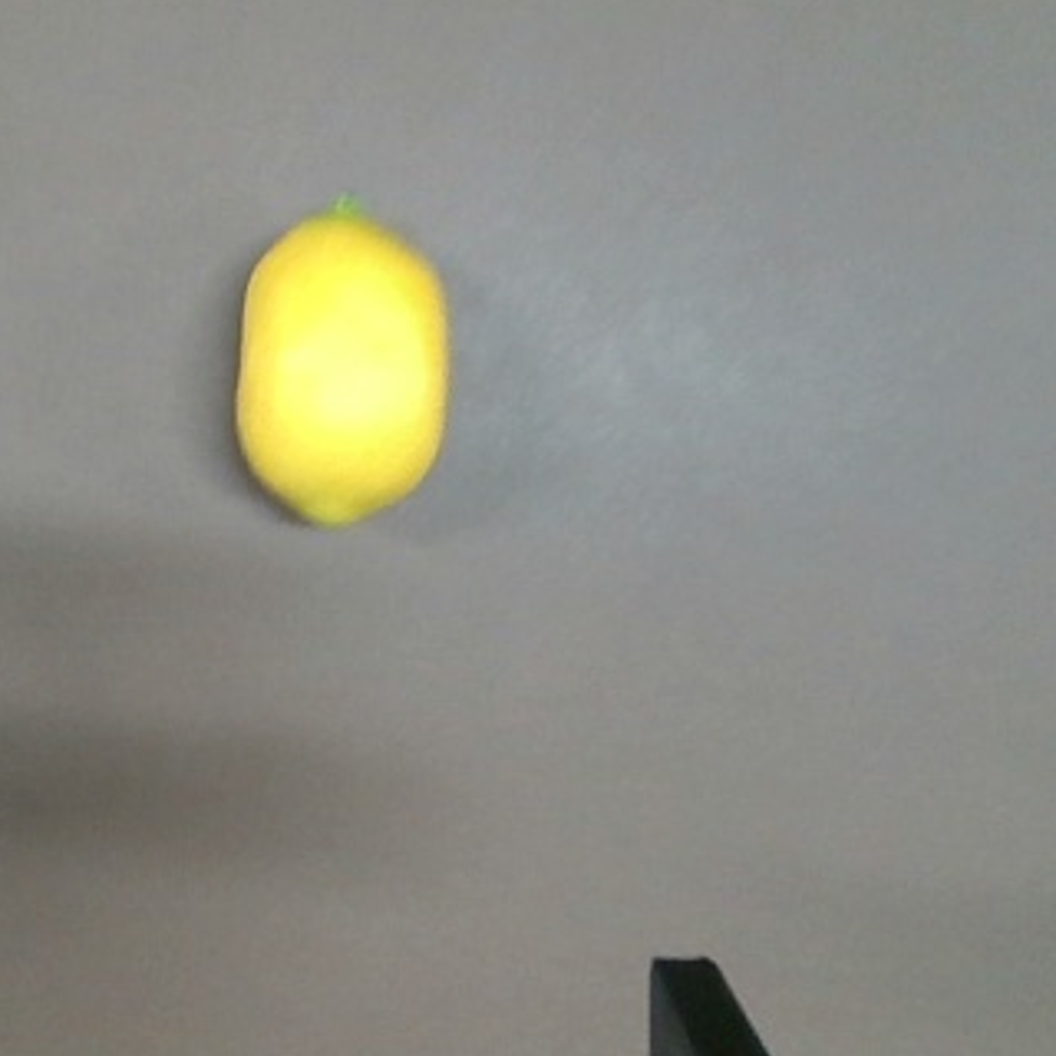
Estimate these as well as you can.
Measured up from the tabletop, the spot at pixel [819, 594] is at 0.0 cm.
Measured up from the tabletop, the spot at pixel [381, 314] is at 6.1 cm.
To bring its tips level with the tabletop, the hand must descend 23.5 cm.
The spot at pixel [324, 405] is 6.4 cm above the tabletop.
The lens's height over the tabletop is 39.5 cm.
